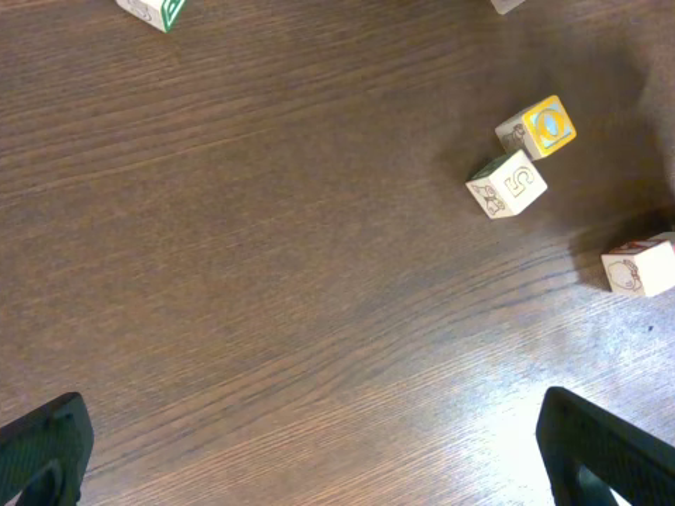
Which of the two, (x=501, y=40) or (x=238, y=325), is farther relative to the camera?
(x=501, y=40)

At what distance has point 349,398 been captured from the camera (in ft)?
0.954

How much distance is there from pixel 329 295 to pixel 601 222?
0.207 meters

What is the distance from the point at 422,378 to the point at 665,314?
198 millimetres

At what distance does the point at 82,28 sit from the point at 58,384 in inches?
8.13

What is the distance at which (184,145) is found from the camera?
0.271 meters

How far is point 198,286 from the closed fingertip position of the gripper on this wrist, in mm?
193

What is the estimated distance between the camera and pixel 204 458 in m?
0.269

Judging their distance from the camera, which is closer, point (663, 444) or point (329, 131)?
point (663, 444)

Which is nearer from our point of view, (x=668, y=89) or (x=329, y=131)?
(x=329, y=131)

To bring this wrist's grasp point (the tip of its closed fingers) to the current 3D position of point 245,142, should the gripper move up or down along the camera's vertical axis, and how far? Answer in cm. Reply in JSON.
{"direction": "up", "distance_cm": 10.2}

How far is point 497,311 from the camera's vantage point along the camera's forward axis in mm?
316

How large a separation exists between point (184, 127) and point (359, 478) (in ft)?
0.804

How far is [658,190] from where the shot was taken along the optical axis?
0.349 meters

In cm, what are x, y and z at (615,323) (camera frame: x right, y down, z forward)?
(20.1, 5.2, 33.8)

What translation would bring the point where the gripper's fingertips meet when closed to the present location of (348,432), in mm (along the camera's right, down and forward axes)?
(11, 80, 195)

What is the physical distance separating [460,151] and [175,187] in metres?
0.188

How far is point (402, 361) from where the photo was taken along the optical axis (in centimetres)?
29.9

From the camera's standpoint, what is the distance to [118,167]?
0.262 metres

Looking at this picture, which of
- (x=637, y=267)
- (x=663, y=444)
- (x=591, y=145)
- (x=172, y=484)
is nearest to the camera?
(x=663, y=444)

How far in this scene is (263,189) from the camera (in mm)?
281

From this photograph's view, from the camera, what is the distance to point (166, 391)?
0.265 metres

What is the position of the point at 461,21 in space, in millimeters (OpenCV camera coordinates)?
(85, -159, 315)

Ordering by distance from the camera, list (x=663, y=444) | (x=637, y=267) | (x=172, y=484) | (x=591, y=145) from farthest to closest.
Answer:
(x=591, y=145) → (x=637, y=267) → (x=172, y=484) → (x=663, y=444)

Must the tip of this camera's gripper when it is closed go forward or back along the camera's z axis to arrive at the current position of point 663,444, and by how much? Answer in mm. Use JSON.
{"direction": "back", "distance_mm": 24}

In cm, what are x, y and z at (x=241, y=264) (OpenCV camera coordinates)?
(-5.9, 0.7, 27.7)

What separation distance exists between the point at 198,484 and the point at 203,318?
99 mm
